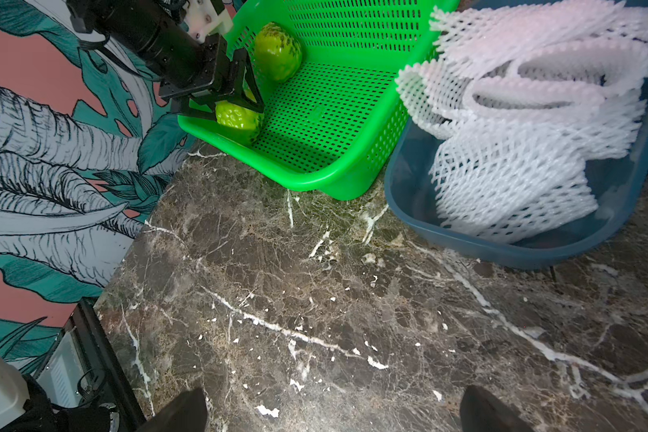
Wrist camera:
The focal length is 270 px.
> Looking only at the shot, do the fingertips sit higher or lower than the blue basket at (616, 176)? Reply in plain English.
The fingertips are lower in the shot.
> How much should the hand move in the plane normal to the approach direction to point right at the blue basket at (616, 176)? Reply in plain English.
Just 194 millimetres to the right and 48 millimetres up.
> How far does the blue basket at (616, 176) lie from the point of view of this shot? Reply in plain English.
Close to 184 millimetres.
